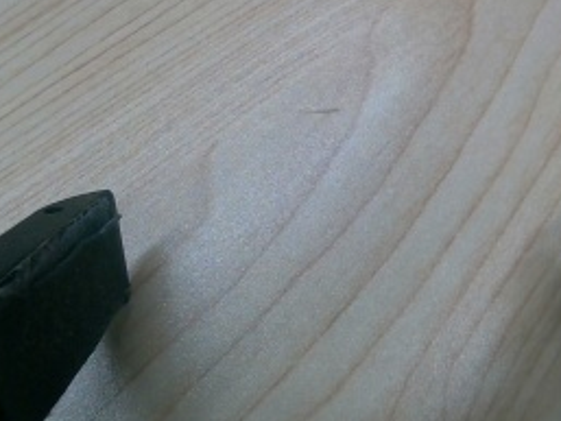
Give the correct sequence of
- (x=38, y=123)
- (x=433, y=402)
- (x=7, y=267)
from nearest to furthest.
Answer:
1. (x=7, y=267)
2. (x=433, y=402)
3. (x=38, y=123)

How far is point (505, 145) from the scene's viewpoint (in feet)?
0.345

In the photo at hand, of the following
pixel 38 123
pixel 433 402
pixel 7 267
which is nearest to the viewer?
pixel 7 267

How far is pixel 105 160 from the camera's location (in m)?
0.111

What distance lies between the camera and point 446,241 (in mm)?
97

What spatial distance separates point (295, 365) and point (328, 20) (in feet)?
0.285

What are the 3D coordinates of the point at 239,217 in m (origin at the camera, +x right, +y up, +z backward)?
(-0.009, -0.001, -0.103)

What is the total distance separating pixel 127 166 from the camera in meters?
0.110

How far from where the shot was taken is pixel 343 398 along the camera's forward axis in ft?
0.284

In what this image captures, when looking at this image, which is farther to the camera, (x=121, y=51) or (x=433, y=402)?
(x=121, y=51)

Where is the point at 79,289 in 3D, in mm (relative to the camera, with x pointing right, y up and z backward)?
(-30, -12, -75)

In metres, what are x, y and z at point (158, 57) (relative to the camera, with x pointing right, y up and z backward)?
(-0.030, 0.038, -0.122)

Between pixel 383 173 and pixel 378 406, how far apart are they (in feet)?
0.160

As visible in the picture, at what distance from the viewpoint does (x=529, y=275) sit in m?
0.093

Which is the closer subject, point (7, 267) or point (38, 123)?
point (7, 267)

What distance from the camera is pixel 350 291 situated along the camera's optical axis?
0.095m

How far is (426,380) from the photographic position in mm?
86

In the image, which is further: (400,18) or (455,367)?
(400,18)

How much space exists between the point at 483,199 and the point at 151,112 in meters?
0.079

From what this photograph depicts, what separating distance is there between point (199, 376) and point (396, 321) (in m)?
0.039

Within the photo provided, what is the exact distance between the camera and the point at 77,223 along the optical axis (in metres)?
0.077

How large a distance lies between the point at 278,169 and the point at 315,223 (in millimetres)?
16
